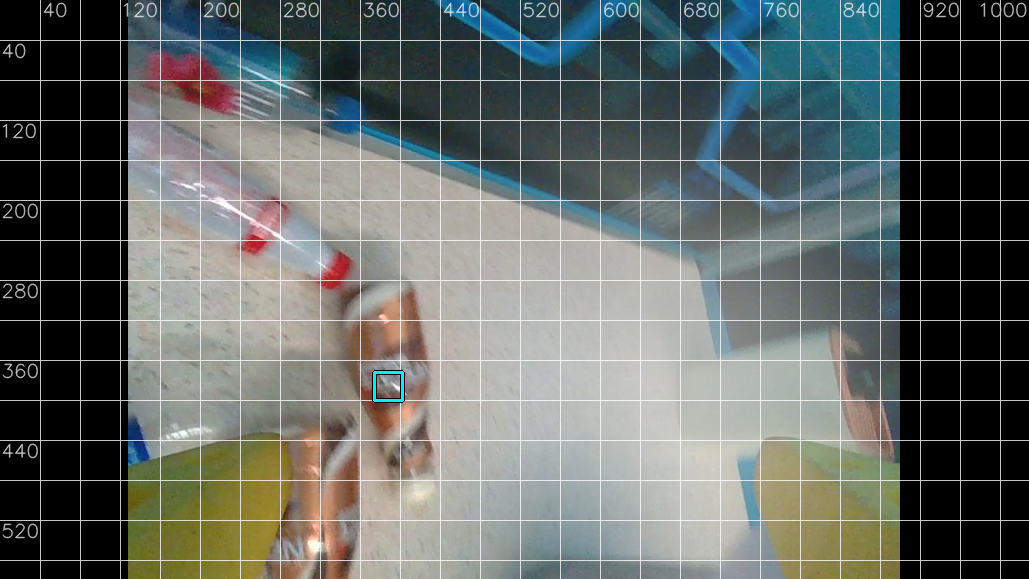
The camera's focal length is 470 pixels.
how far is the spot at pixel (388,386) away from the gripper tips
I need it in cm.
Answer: 25.8
